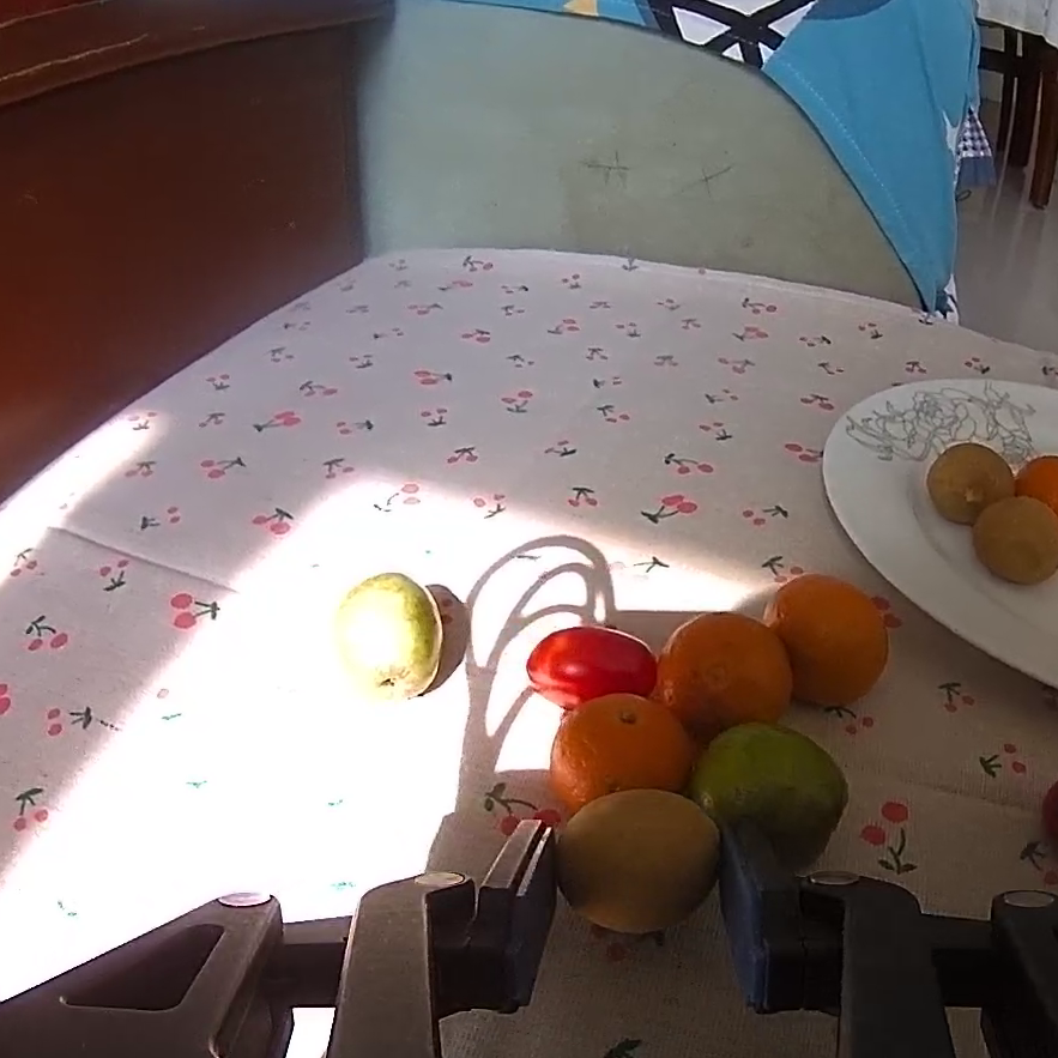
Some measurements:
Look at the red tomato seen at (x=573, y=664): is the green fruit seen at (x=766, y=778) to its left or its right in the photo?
right
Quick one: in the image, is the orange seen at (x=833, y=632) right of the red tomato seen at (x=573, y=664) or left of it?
right
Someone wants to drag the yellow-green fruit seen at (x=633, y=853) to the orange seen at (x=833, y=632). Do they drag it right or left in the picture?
right
